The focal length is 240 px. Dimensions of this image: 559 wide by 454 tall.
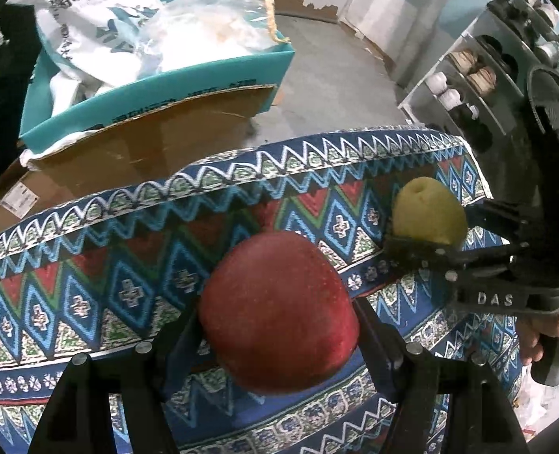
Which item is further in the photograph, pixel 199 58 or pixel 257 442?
pixel 199 58

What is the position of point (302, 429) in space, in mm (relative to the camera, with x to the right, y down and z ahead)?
(16, 136, 119)

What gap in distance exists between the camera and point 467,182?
229mm

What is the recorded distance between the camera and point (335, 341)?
7.5 centimetres

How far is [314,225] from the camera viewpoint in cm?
15.7

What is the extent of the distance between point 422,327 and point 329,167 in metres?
0.156

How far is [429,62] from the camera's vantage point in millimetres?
799

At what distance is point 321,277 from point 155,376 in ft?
0.218

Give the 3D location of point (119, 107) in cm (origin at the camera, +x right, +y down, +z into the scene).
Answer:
(-16.4, -12.5, 18.7)

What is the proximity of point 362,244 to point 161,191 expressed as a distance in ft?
0.453

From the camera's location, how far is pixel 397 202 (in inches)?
6.20

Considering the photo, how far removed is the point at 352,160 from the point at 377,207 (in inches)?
1.64

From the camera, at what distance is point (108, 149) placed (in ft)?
0.748

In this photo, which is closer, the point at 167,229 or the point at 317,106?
the point at 167,229

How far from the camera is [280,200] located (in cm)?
14.5

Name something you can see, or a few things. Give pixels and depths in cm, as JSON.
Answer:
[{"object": "red apple", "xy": [279, 312], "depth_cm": 7.2}, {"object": "teal box", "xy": [160, 100], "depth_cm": 21.4}]

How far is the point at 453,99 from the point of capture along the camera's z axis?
64.5 cm

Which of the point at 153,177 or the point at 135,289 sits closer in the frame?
the point at 135,289
